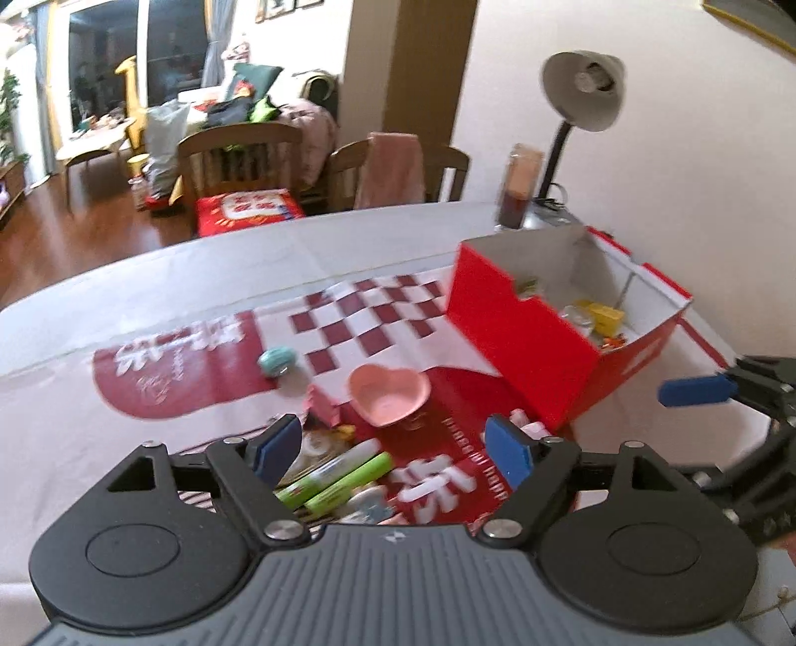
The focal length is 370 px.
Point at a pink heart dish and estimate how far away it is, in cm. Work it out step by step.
Pixel: (389, 395)
Edges: (348, 391), (425, 402)
Apparent span = √((425 - 348)² + (402 - 391)²) = 78 px
Real span ≈ 7.3 cm
Distance from the camera = focal length · real span / apparent span = 370 · 7.3 / 78 = 34.6 cm
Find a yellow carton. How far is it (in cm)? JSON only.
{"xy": [606, 314], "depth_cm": 44.1}
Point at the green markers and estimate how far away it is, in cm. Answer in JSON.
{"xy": [350, 480], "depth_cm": 28.0}
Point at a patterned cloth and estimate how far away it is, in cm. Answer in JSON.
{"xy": [199, 378], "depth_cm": 34.7}
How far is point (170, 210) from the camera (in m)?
2.068
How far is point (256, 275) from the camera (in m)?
0.486
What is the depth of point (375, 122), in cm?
199.0
